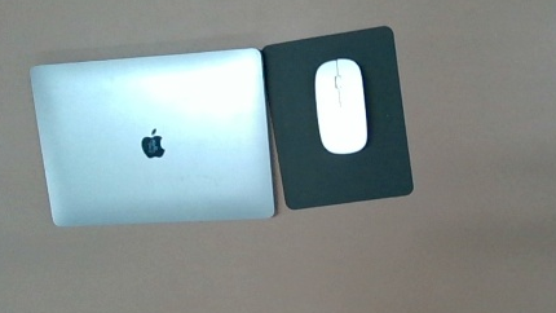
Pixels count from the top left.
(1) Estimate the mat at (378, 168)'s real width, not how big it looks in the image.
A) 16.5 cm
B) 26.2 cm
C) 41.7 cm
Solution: A
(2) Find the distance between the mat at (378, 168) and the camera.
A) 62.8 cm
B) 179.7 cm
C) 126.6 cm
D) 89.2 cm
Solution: A
